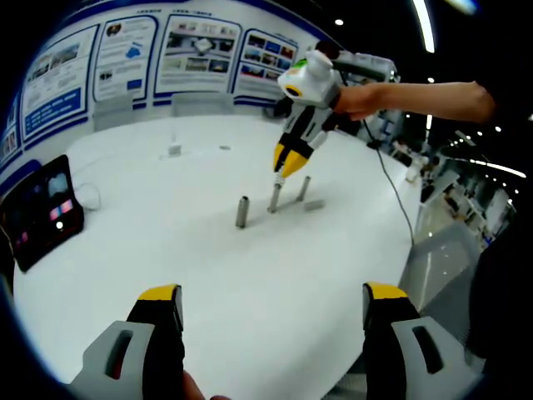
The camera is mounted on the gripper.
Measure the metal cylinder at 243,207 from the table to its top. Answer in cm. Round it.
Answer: approx. 5 cm
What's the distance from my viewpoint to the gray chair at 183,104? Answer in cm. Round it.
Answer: approx. 83 cm
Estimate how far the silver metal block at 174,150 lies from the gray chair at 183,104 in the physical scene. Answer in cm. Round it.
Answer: approx. 66 cm
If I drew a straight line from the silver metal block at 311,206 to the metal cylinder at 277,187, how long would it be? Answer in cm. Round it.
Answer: approx. 11 cm
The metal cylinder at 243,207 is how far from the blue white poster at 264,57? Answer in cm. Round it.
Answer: approx. 256 cm
